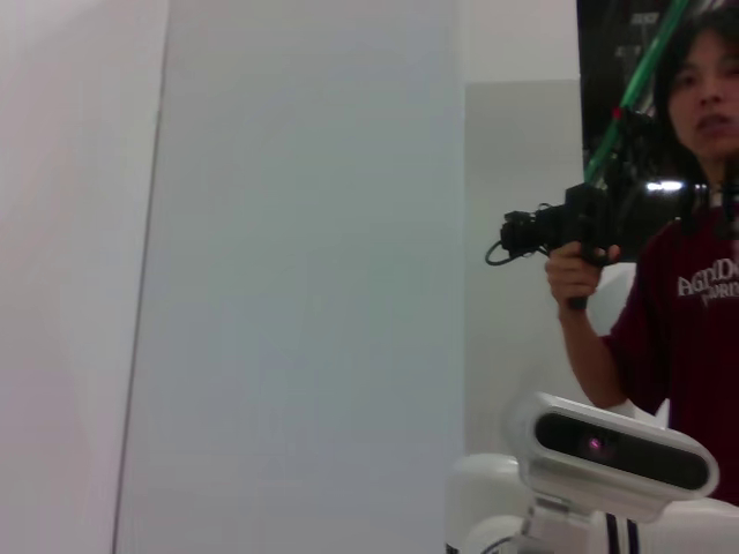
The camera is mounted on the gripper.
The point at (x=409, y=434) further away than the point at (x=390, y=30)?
no
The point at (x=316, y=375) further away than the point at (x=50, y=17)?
yes
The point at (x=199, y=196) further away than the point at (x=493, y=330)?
no
